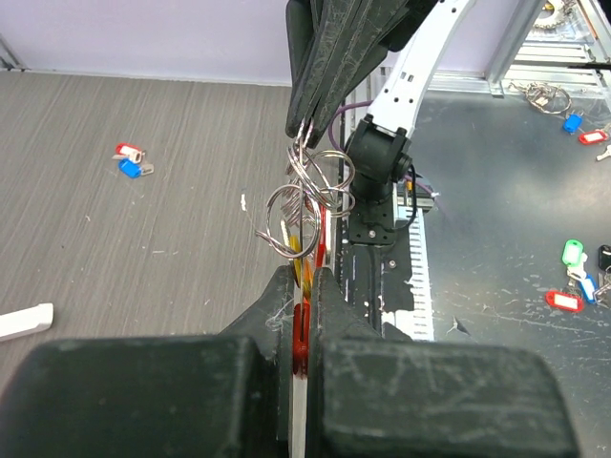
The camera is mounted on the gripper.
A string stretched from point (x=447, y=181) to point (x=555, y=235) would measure 182 millimeters.
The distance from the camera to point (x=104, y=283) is 535 millimeters.
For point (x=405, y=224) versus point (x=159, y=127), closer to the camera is point (x=405, y=224).
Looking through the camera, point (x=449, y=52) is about 715 millimeters away.
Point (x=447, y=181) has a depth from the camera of 625 millimeters.
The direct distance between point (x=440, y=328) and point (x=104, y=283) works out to 477 millimeters.
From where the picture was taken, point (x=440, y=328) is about 505 millimeters away.
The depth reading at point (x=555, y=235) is 576 millimeters.
